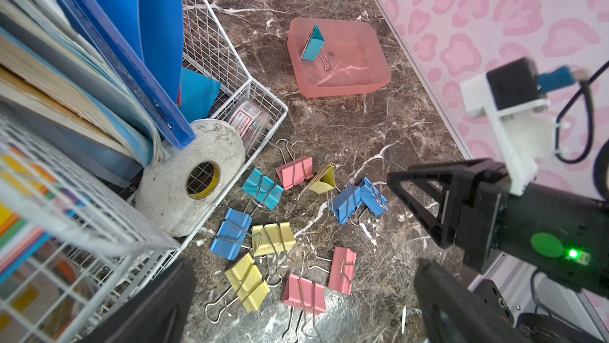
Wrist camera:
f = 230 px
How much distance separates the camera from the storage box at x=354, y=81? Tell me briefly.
Estimated at 18.0 inches.
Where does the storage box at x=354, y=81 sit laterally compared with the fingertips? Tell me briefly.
Probably 3.8 inches right.
